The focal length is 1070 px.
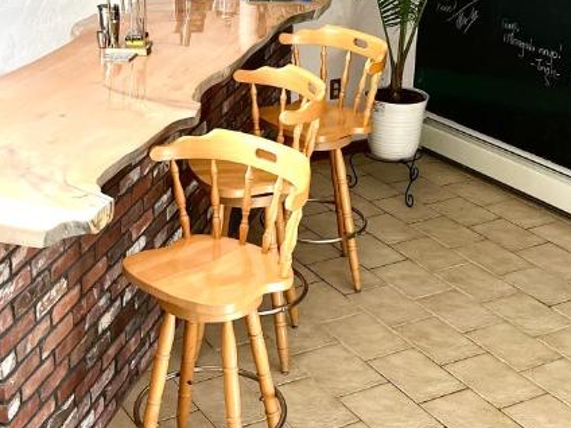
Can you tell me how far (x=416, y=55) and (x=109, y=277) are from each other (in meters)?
3.16

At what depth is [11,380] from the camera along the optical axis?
9.50 feet

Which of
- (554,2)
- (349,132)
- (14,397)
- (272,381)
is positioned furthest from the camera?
(554,2)

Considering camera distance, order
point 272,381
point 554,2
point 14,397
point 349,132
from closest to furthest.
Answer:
point 14,397 → point 272,381 → point 349,132 → point 554,2

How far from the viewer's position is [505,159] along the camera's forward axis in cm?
563

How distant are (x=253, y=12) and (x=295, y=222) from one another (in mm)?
1960

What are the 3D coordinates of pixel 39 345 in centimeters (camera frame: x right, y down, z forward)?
(-70, 37, 304)

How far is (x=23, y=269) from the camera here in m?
2.87

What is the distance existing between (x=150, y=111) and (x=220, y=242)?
47 centimetres

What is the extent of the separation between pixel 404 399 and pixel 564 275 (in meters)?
1.32

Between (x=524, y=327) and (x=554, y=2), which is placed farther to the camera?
(x=554, y=2)

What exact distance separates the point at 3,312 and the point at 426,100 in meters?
3.25

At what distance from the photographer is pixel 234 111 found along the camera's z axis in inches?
193

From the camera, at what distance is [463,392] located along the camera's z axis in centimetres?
389

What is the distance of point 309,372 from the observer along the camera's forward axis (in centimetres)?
397

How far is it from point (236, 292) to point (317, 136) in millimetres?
1296

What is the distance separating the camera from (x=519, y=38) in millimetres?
5445

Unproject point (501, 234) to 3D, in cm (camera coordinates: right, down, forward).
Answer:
(103, 10, 518)

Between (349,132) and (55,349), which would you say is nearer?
(55,349)

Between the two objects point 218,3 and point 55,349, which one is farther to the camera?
point 218,3

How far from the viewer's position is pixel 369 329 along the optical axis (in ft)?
14.0

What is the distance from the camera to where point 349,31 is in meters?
4.45

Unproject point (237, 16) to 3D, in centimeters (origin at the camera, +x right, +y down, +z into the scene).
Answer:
(-21, -87, 464)
